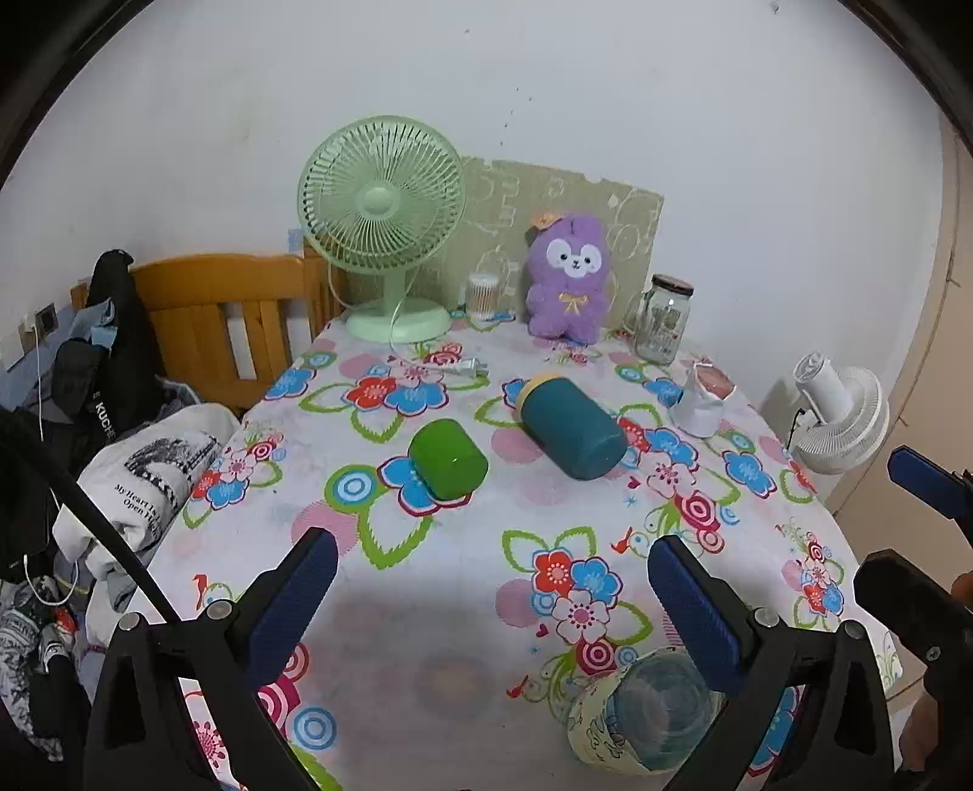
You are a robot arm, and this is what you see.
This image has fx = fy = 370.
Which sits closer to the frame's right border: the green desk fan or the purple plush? The purple plush.
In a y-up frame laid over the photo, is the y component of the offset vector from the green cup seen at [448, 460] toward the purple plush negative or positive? Positive.
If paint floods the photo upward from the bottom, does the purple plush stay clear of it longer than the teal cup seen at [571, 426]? Yes.
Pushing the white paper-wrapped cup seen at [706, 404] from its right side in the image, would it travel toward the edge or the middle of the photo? The middle.
